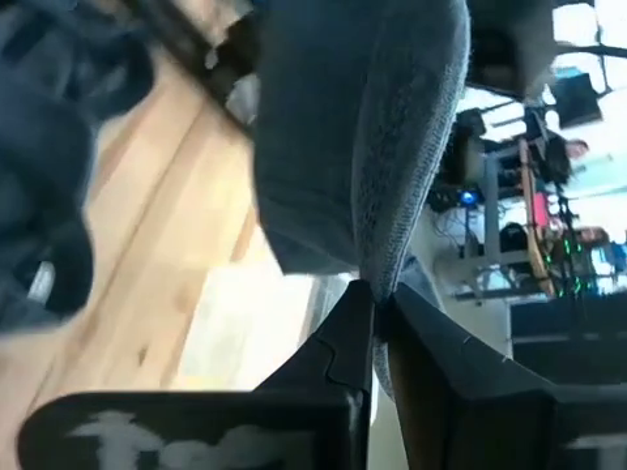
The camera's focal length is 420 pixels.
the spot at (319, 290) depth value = 78 cm
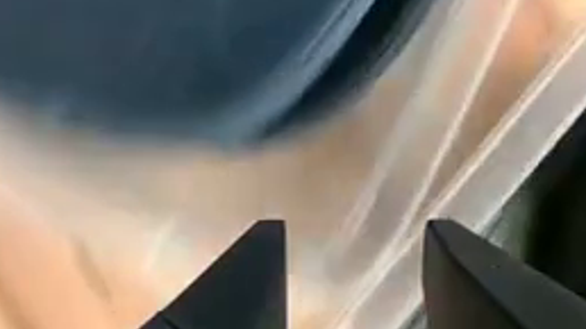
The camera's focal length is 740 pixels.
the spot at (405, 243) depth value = 32 cm
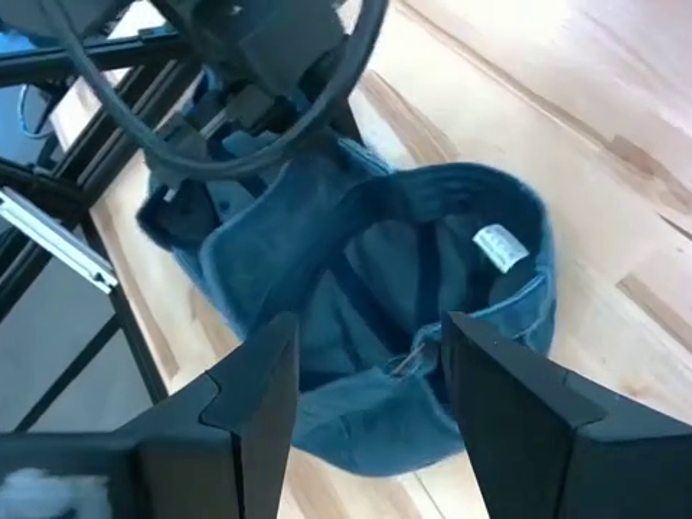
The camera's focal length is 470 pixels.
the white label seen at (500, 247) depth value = 26 cm
